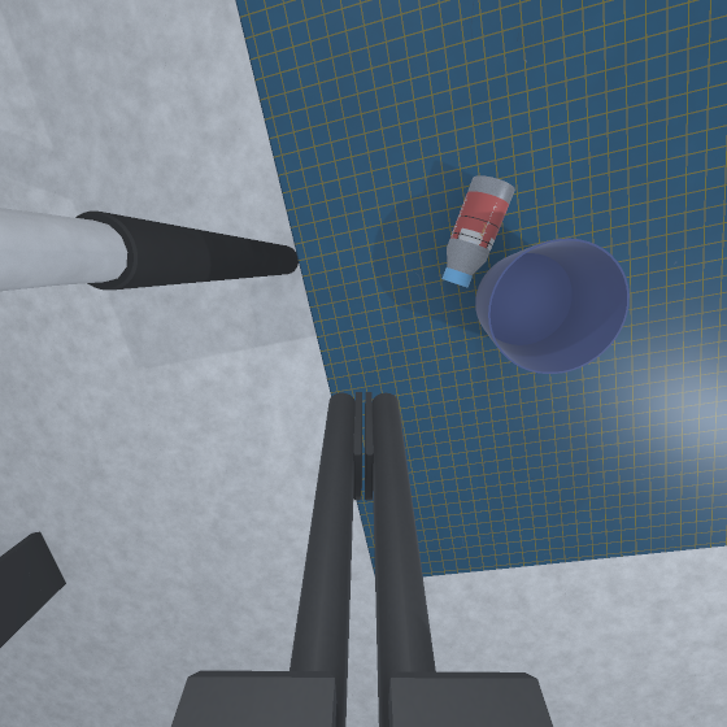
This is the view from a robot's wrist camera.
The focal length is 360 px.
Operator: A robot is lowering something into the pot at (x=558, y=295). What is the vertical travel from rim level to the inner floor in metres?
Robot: 0.09
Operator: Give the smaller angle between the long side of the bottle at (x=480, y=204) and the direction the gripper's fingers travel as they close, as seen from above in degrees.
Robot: 72
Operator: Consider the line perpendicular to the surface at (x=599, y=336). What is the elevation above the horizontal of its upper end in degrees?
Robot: 5
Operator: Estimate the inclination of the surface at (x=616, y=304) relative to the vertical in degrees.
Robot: 5
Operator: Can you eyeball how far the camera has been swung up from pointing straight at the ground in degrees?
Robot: 16
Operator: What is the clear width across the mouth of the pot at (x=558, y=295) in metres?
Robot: 0.12
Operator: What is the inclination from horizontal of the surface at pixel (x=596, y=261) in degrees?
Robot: 85
